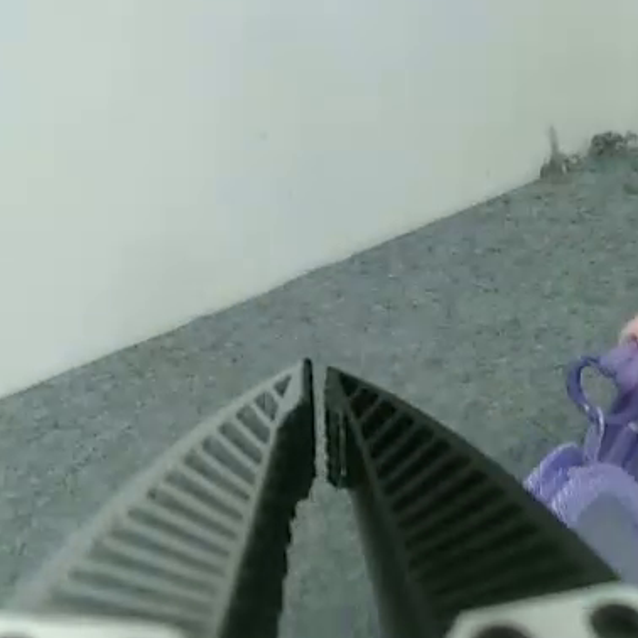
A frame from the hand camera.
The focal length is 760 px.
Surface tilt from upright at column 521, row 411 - 90°
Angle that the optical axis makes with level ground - 37°
